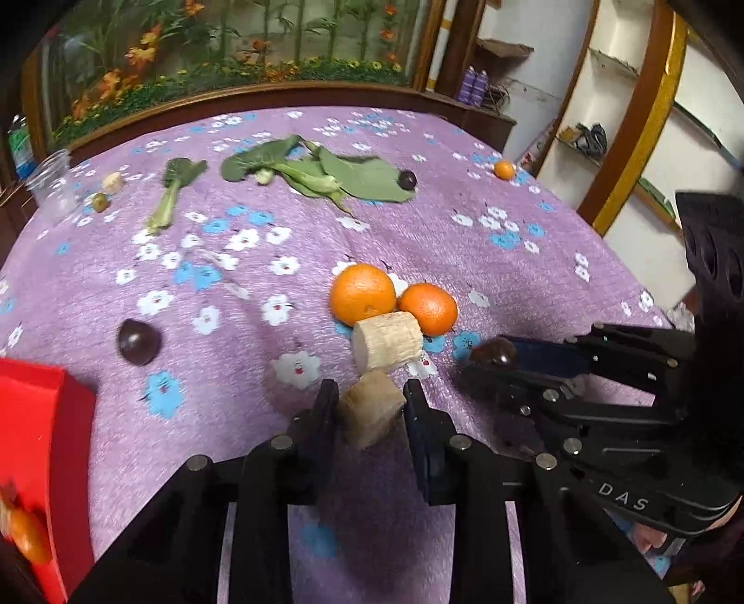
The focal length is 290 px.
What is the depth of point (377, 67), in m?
0.955
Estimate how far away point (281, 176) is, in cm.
26.3
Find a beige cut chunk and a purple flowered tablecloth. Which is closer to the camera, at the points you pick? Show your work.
Beige cut chunk: at (370, 418), depth ≈ 10.3 cm
Purple flowered tablecloth: at (465, 242), depth ≈ 24.0 cm
Depths: 10.3 < 24.0
Closer: beige cut chunk
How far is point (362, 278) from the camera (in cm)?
14.6
